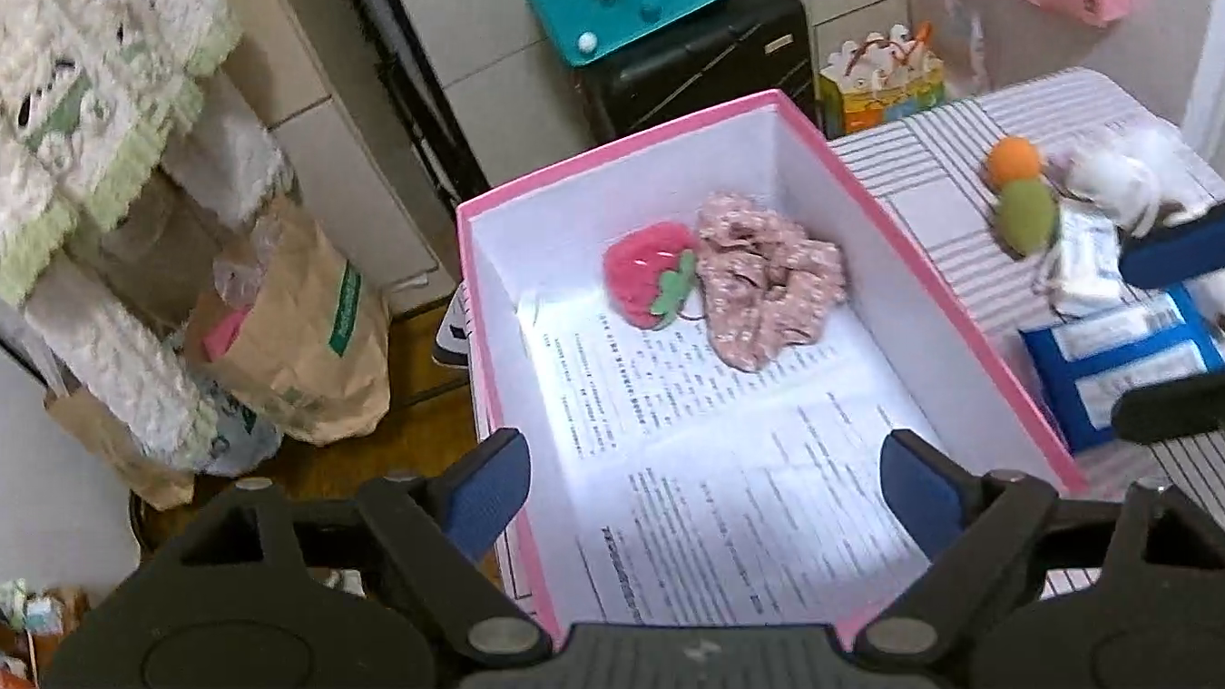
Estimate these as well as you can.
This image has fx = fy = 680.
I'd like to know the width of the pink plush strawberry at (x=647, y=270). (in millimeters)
55 millimeters.

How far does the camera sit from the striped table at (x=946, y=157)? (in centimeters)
49.4 centimeters.

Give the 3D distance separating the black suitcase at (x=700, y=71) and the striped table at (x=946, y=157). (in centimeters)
52.4 centimeters.

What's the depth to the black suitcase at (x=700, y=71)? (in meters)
0.938 meters.

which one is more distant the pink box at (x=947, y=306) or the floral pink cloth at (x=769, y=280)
The floral pink cloth.

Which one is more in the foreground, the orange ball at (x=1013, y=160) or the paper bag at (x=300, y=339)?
The orange ball.

